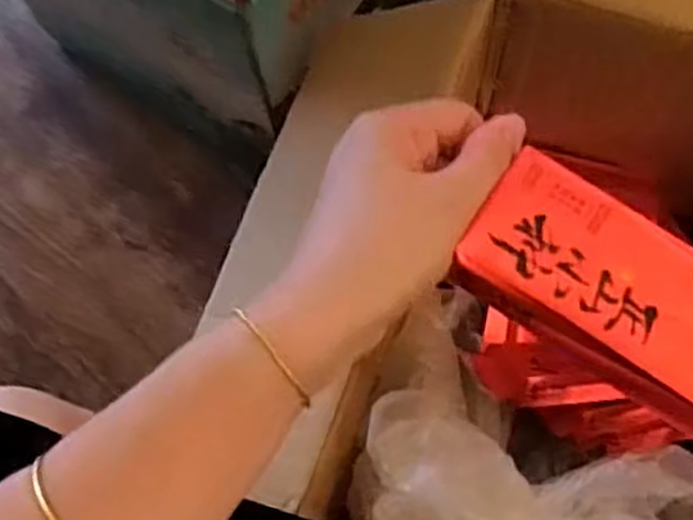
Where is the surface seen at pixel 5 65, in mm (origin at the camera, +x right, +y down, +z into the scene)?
(-372, -213, 957)

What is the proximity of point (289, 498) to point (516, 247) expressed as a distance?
0.23 metres

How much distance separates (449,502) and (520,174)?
0.22 meters

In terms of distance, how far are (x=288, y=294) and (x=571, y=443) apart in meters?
0.42

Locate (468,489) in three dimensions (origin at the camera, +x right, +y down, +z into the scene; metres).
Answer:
(0.066, 0.124, 0.462)

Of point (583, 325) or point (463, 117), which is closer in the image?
point (583, 325)

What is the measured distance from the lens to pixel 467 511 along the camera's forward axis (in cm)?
46.4

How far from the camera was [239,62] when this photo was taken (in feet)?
2.21

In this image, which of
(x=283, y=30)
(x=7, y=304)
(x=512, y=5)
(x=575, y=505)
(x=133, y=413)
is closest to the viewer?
(x=133, y=413)

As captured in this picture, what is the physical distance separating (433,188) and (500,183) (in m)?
0.03

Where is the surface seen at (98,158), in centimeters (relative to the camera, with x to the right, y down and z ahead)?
(-25.5, -10.4, 89.7)

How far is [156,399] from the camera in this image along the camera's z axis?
287 mm

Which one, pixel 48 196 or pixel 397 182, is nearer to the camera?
pixel 397 182

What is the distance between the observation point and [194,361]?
0.29 m

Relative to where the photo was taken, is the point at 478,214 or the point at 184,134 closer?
the point at 478,214

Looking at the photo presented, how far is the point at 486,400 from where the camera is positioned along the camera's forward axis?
612mm

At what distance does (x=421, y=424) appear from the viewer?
45.5cm

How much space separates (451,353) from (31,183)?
0.51 metres

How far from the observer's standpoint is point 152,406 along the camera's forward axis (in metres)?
0.29

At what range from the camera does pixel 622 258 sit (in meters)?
0.31

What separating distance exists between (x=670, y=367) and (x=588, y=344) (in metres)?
0.03

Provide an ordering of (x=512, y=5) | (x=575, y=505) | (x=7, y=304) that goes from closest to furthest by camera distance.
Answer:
(x=575, y=505) → (x=512, y=5) → (x=7, y=304)

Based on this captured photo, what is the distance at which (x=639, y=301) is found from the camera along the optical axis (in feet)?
1.01
